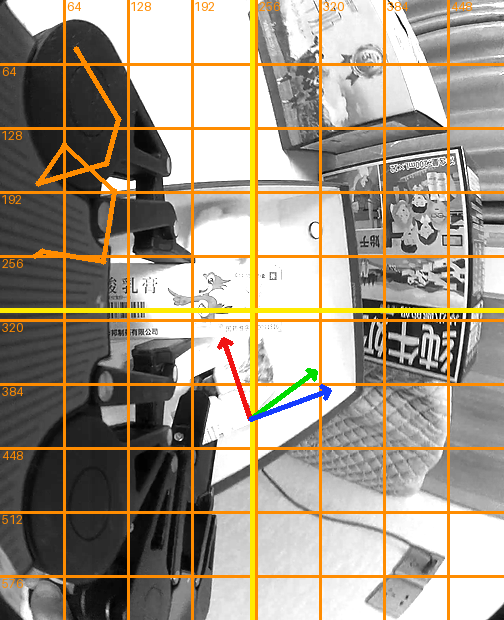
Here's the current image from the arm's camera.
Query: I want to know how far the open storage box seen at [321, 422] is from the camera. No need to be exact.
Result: 0.30 meters
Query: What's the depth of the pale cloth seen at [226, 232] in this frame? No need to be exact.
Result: 0.26 meters
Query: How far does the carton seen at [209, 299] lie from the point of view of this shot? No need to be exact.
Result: 0.15 meters
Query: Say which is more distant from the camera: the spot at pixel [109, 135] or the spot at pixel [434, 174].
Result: the spot at pixel [434, 174]
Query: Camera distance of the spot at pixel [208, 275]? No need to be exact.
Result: 0.15 meters
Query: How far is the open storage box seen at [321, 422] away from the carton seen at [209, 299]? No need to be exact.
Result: 0.22 meters
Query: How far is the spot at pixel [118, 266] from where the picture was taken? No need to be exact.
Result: 0.13 meters
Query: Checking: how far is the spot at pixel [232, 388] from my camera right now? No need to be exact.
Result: 0.31 meters
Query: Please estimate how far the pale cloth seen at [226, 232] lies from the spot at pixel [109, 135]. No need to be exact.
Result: 0.21 meters
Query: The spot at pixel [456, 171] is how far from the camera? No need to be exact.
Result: 0.24 meters
